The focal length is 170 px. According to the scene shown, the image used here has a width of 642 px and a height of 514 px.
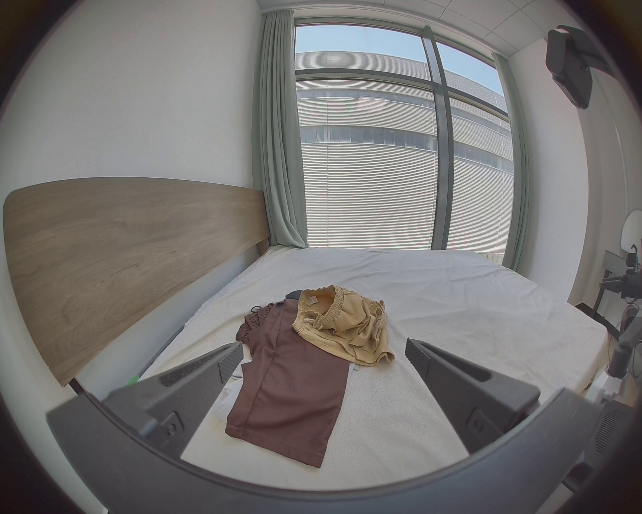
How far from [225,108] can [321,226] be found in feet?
3.718

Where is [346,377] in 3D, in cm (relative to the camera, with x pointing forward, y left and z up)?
(33.7, -5.7, -26.7)

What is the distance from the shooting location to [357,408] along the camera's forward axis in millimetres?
274

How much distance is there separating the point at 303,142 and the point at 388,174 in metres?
0.789

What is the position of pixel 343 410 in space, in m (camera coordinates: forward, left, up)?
(0.271, -0.045, -0.302)

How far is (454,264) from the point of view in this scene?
103.6cm

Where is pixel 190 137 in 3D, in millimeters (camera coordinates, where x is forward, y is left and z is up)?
(550, 574, 527)

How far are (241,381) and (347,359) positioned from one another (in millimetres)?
245

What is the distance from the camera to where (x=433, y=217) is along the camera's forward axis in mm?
1499

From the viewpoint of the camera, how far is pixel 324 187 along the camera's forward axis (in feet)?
4.650

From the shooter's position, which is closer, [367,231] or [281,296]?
[281,296]

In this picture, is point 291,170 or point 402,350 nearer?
point 402,350

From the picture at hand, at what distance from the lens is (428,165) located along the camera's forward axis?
1365 mm

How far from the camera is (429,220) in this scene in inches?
59.40

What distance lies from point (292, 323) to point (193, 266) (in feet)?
1.517

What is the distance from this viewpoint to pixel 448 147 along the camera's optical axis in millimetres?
1173

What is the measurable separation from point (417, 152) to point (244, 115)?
1.514m

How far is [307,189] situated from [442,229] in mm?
1292

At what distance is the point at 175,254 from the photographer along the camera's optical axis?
1.602 ft

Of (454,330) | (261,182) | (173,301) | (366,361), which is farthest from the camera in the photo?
(261,182)

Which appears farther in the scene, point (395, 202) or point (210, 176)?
point (395, 202)

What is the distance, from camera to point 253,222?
114.7 centimetres

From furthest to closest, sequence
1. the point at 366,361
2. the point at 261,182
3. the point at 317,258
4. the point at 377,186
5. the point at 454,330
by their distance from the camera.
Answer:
the point at 377,186 → the point at 261,182 → the point at 317,258 → the point at 454,330 → the point at 366,361
